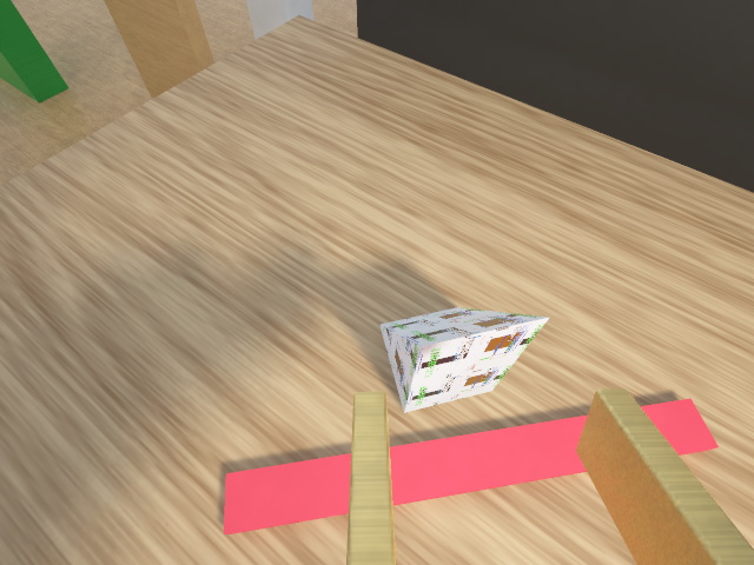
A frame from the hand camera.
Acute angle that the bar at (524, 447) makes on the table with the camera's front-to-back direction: 80 deg
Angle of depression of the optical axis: 57 deg
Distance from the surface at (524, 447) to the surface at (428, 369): 96 mm
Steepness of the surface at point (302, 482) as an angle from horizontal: 0 deg
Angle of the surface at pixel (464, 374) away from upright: 0 deg
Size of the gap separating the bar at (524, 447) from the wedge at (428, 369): 22 mm
